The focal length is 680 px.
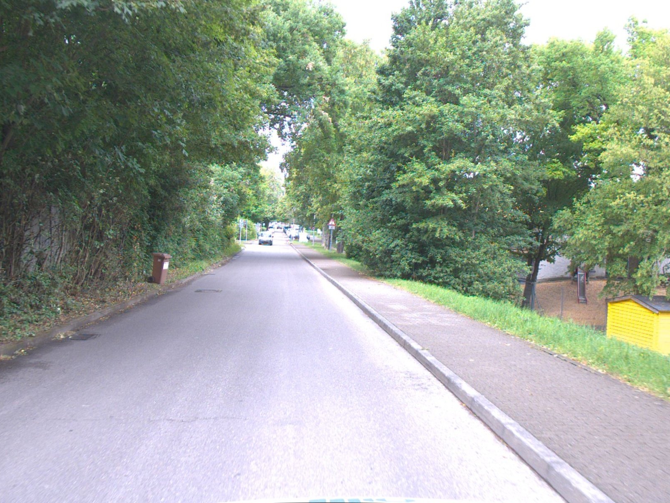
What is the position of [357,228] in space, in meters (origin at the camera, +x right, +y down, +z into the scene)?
(1.00, -0.96, 29.55)

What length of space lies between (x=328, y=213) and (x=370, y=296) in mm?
38783

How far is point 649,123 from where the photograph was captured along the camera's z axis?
25386 mm

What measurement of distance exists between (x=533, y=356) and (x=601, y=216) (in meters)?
19.5

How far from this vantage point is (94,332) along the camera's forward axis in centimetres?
1138

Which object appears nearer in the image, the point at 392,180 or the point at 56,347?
the point at 56,347

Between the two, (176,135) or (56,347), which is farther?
(176,135)

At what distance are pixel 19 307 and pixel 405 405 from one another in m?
7.49

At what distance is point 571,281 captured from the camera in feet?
138

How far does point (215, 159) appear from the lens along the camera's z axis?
21370 millimetres

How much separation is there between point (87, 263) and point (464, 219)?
1649 cm

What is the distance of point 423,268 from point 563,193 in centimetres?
1210

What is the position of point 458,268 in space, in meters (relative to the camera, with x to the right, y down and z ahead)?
(4.96, 0.64, 27.27)

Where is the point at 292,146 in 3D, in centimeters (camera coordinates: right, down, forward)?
(-297, -699, 4702)

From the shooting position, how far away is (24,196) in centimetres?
1078

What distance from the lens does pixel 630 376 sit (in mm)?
7673

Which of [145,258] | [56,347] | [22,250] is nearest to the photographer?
[56,347]

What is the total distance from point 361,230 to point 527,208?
996 cm

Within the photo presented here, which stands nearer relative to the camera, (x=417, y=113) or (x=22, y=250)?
(x=22, y=250)

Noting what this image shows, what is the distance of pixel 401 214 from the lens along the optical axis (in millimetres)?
28138

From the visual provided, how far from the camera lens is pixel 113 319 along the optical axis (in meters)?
13.2

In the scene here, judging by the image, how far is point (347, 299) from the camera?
63.2 ft

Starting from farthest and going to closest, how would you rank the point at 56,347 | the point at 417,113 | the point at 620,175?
1. the point at 620,175
2. the point at 417,113
3. the point at 56,347
